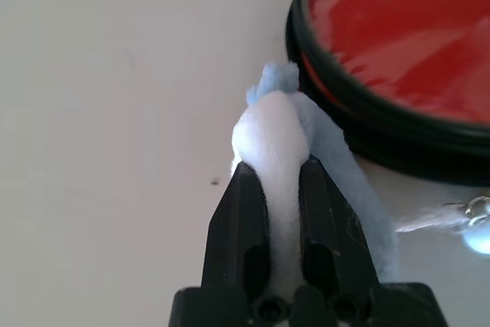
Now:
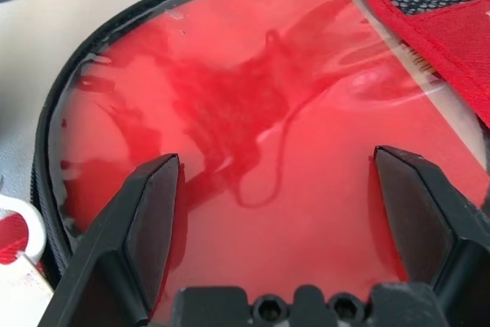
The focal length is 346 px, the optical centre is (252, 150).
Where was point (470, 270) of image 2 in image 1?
on the gripper
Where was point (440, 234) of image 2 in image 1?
on the gripper
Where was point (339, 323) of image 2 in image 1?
on the gripper
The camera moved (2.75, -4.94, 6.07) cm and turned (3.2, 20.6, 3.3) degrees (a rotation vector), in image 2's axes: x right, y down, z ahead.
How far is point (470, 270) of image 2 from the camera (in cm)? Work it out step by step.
In image 1: it moves with the camera, so can't triangulate
Depth ≈ 7.5 cm
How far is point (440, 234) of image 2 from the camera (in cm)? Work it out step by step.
In image 1: it moves with the camera, so can't triangulate
Depth ≈ 8.0 cm
